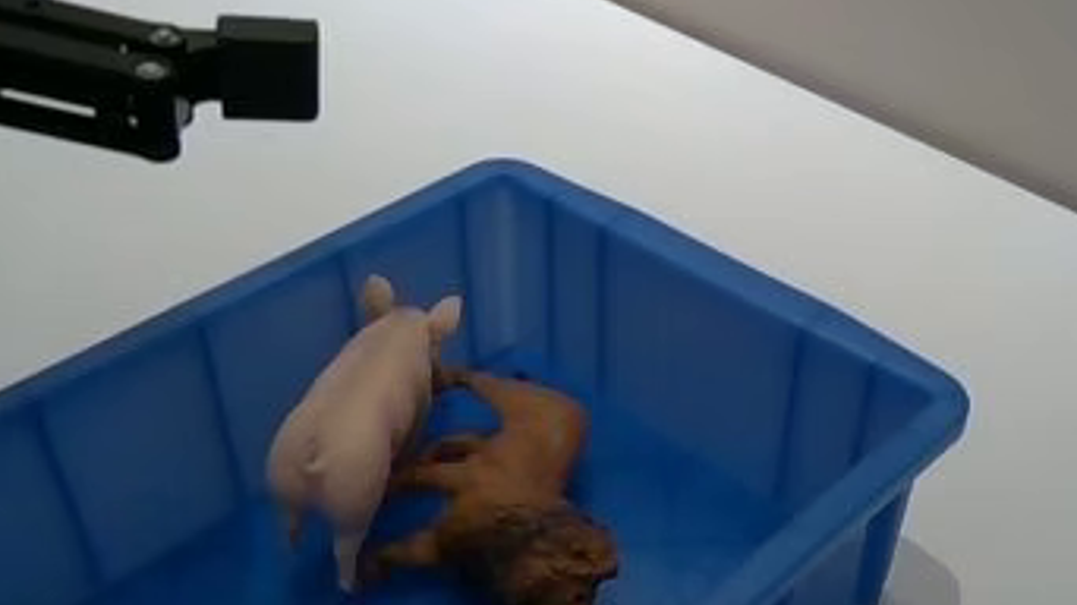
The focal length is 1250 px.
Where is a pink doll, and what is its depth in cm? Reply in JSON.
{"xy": [357, 433], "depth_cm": 31.5}
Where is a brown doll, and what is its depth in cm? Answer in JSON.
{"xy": [511, 505], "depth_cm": 34.2}
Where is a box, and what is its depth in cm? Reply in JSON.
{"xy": [722, 319], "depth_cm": 36.3}
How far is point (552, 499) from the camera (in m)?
0.35
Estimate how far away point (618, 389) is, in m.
0.41
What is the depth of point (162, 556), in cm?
34.5
